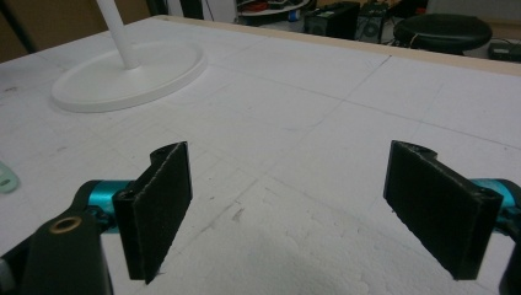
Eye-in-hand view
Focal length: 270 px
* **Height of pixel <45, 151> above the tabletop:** 0 mm.
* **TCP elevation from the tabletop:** 60 mm.
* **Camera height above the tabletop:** 138 mm.
